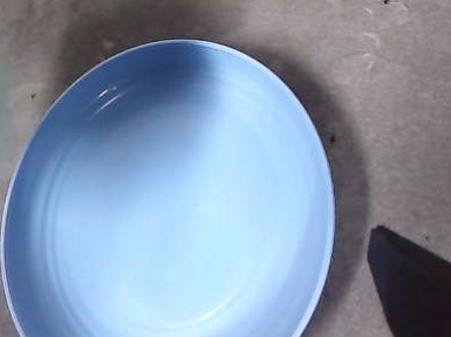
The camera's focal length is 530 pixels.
The alignment correction needed for the plate at pixel <165, 307> in the gripper frame is 5 mm left and 130 mm down.
The range from the camera to the plate at pixel <165, 307> is 290 mm.
